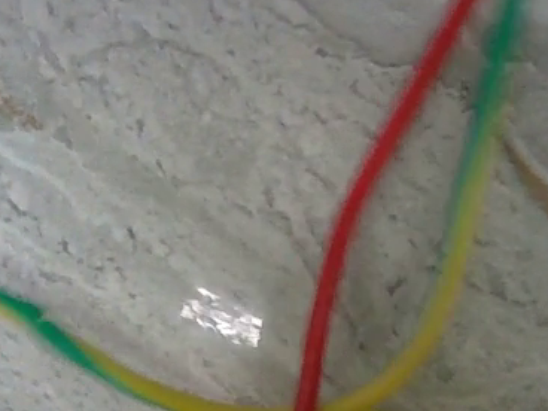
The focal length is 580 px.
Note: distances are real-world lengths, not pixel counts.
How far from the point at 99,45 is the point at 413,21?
0.050m

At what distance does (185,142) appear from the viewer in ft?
0.306

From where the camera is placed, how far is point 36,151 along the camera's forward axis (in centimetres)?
10.3

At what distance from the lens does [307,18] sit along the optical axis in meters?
0.084

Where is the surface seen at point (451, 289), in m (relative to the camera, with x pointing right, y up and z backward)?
(0.026, -0.012, -0.083)

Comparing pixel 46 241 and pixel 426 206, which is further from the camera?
pixel 46 241

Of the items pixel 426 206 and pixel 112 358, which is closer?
pixel 426 206

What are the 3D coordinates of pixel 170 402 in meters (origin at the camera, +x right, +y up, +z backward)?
(-0.018, -0.035, -0.102)

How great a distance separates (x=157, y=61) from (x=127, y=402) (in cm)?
6.0

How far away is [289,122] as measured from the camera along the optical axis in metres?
0.087

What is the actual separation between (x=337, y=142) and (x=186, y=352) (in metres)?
0.044

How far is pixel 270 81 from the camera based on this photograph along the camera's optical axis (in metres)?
0.087

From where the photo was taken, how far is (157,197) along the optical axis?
96 millimetres

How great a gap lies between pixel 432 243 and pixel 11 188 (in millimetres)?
74

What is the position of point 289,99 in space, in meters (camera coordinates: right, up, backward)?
(0.002, 0.016, -0.086)

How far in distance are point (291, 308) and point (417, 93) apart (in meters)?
0.038

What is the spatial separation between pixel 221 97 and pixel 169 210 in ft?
0.068

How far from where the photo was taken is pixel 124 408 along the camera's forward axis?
0.348 feet

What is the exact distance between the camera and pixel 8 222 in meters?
0.107

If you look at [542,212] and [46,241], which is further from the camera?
[46,241]

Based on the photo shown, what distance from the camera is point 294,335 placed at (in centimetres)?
9.3
